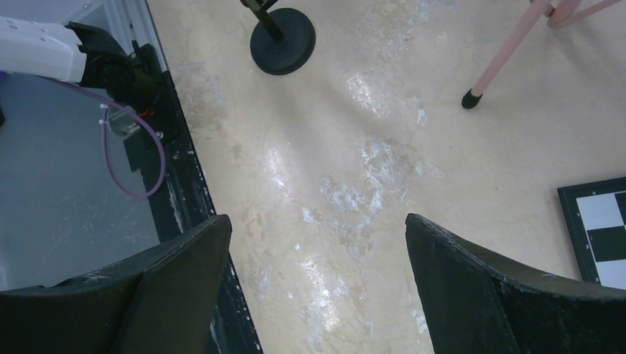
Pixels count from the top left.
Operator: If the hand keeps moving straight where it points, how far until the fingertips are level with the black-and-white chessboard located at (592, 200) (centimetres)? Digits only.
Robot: 14.4
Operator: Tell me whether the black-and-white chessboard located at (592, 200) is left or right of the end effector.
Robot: right
